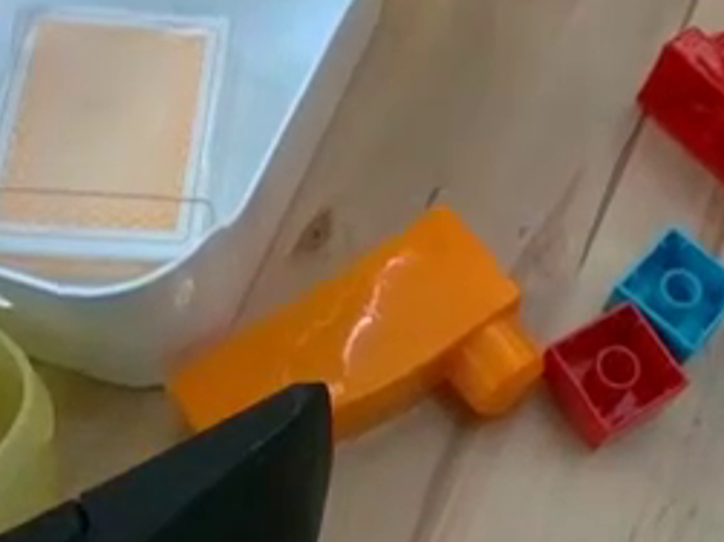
Operator: Quick one: depth of the spot at pixel [36, 269]? Answer in centimetres. Answer in JSON.
Robot: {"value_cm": 28.2}
Operator: I need to know which of the spot at pixel [125, 508] and the spot at pixel [491, 361] is farther from the camera. Answer in JSON.
Robot: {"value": "spot at pixel [491, 361]"}
Operator: Report the depth value at the spot at pixel [131, 376]. Answer in centimetres. Answer in JSON.
Robot: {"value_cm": 27.7}
Operator: How far back from the lens is the spot at pixel [595, 324]? Answer in centimetres. Answer in JSON.
Robot: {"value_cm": 27.7}
Operator: Say the depth of the spot at pixel [38, 232]. Answer in centimetres. Answer in JSON.
Robot: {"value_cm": 28.6}
Operator: Based on this photo, what's the distance between the spot at pixel [491, 361] and the spot at pixel [36, 269]? Answer in centimetres. Answer in JSON.
Robot: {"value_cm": 12.9}
Operator: Please tell me the depth of the spot at pixel [255, 370] as seen from the camera. Answer in centimetres. Answer in JSON.
Robot: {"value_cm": 26.4}
Operator: How far from the spot at pixel [595, 324] is the spot at pixel [255, 370]? Answer in centimetres. Answer in JSON.
Robot: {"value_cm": 10.0}
